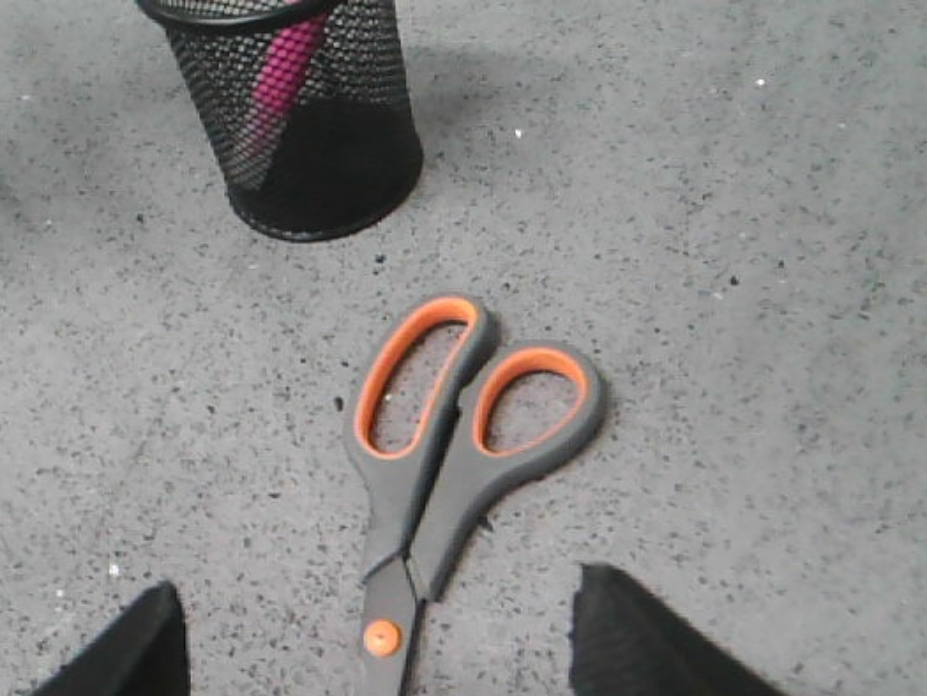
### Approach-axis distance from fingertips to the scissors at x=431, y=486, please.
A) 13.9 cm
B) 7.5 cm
A

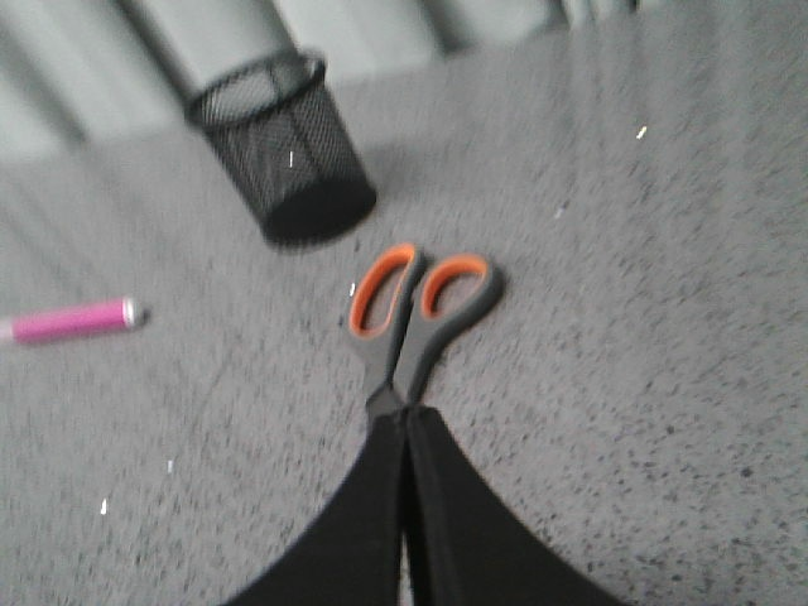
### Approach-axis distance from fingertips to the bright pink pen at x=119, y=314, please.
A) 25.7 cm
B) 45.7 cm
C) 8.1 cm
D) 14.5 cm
A

